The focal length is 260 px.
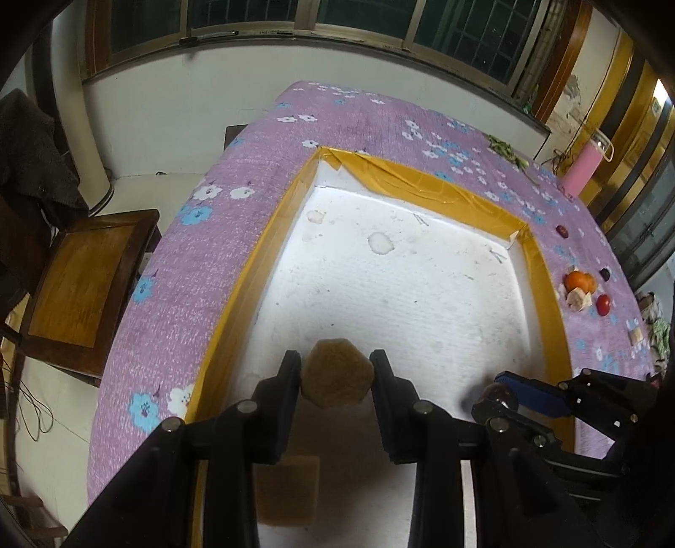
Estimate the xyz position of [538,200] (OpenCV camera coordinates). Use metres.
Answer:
(0.384, -0.167, 0.352)

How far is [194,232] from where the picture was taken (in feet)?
0.555

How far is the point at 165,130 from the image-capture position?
39.81 inches

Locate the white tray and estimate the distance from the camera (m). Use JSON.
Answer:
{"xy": [422, 269], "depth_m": 0.193}

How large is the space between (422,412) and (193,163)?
1631 millimetres

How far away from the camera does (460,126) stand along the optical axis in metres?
0.460

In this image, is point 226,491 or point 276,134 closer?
point 226,491

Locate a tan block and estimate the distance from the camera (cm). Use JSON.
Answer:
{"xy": [337, 379], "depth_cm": 9.4}

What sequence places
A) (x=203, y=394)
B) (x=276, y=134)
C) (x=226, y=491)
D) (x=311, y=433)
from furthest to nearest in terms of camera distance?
(x=276, y=134), (x=311, y=433), (x=203, y=394), (x=226, y=491)

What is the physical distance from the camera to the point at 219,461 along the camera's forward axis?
5.1 cm

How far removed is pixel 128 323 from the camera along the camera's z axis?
0.410 ft

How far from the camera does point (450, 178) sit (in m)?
0.293

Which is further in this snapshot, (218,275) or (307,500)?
(218,275)

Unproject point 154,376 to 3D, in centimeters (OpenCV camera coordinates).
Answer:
(-9.9, 4.8, 11.3)

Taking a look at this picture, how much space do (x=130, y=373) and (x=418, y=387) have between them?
0.172m

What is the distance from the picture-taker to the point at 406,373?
0.147m

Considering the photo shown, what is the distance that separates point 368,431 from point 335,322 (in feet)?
0.223

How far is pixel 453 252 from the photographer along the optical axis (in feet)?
0.694

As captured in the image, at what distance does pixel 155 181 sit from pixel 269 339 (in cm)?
168.7
